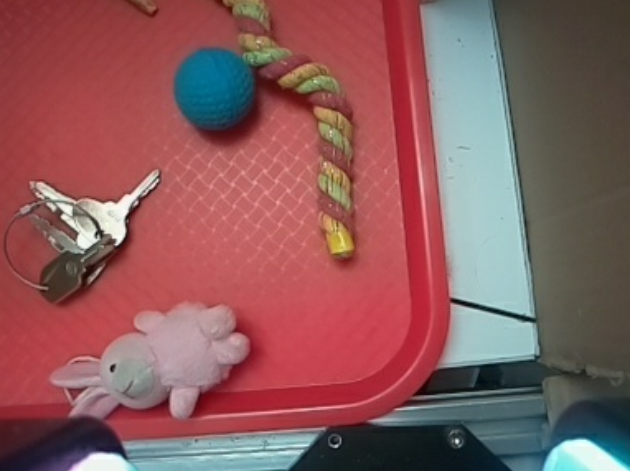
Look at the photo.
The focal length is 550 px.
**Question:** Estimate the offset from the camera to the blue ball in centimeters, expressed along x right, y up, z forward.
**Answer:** (-5.1, 8.3, 26.5)

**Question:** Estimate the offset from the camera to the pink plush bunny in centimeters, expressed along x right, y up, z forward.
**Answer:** (-7.6, -5.2, 26.7)

